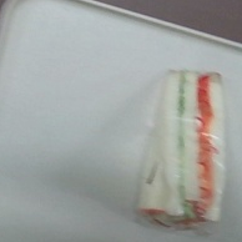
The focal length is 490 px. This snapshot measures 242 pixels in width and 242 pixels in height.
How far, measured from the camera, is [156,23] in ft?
1.45

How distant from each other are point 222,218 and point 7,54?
0.845 feet

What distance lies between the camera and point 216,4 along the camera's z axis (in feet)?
1.46

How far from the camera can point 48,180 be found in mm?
461

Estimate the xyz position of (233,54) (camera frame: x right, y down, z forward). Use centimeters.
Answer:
(10.1, -6.0, 44.9)

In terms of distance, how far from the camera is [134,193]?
46.6cm

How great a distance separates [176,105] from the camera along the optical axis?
446 millimetres

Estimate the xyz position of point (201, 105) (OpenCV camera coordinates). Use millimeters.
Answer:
(72, -14, 442)

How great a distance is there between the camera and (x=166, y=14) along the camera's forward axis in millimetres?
445

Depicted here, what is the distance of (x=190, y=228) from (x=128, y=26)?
7.92 inches

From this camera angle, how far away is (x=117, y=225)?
469 millimetres

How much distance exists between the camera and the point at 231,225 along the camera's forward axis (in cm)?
47.1

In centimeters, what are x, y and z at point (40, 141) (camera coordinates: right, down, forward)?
(-7.7, 2.0, 45.6)

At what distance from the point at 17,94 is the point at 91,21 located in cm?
9.5

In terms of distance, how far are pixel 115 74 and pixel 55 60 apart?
0.185ft

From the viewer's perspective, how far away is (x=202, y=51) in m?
0.45
